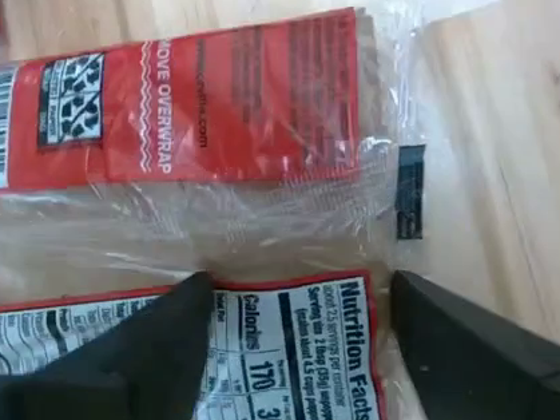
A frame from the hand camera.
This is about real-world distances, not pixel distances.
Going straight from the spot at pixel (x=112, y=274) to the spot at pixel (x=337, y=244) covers 0.054 m.
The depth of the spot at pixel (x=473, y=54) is 0.088 m.
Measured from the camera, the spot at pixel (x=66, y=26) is 0.104 m away.
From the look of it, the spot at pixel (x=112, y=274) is 0.104 m from the camera.
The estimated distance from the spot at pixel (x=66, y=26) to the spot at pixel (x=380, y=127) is 0.079 m.
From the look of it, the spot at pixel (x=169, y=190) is 0.098 m from the camera.
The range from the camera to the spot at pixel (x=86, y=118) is 0.097 m.
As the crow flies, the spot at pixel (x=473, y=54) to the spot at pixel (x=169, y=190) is 0.070 m.
